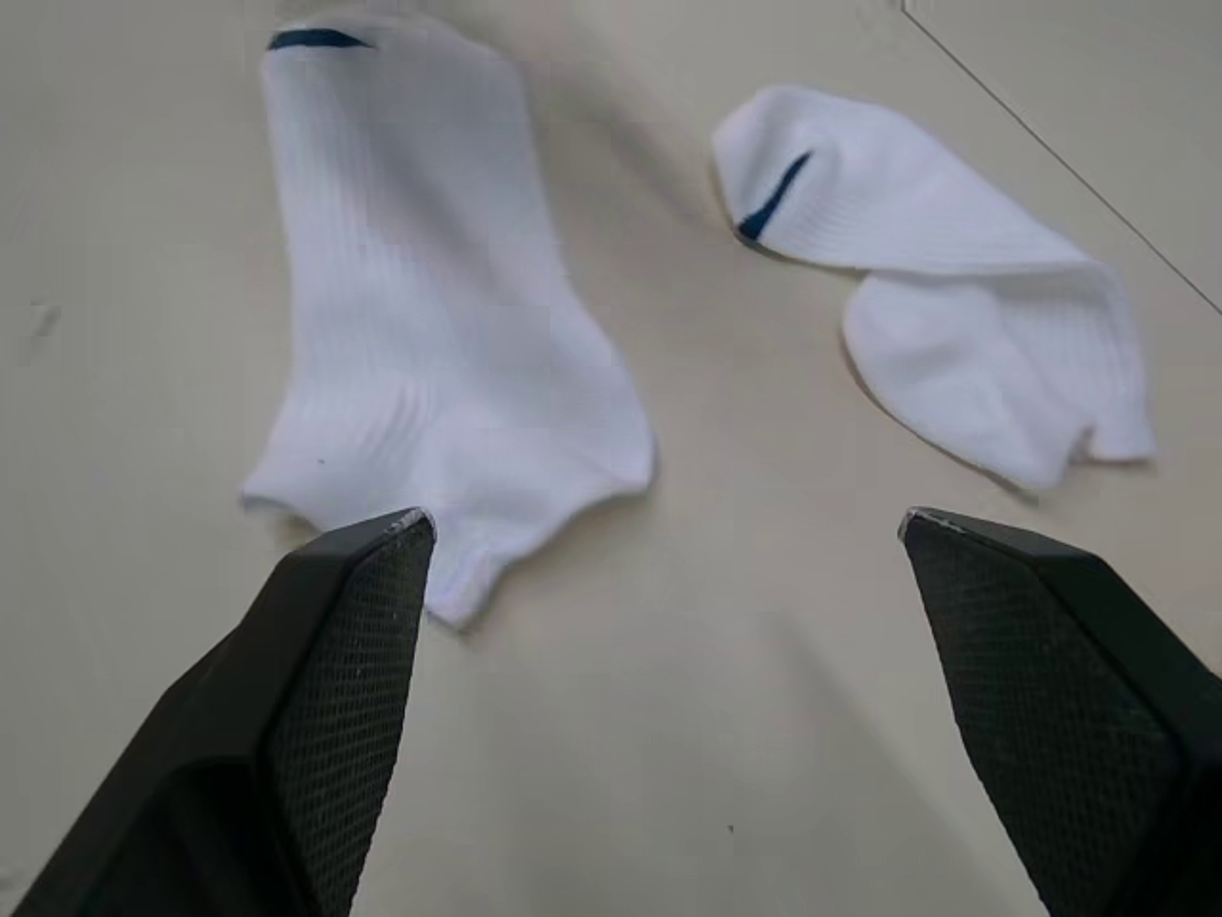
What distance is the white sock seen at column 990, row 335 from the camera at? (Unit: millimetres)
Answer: Seen from the camera, the white sock seen at column 990, row 335 lies at a depth of 233 millimetres.
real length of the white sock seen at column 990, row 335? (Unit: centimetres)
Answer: Judging from the image, the white sock seen at column 990, row 335 is about 17.4 centimetres long.
